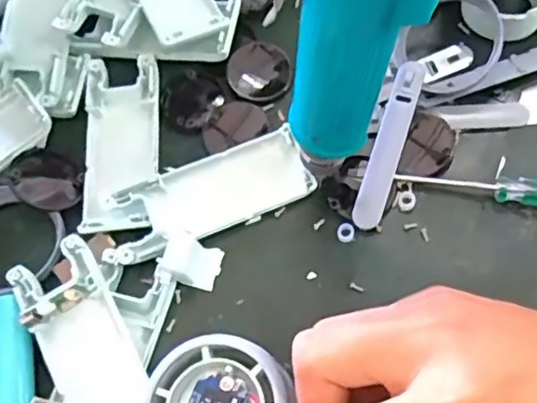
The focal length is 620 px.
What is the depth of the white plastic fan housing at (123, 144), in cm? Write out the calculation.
Opposite edges: (140, 55), (131, 230)
Actual span ≈ 9.5 cm
Span in the image = √((140 − 131)² + (230 − 55)²) = 175 px
Depth = focal length × actual span ÷ span in the image = 620 × 9.5 ÷ 175 = 33.7 cm
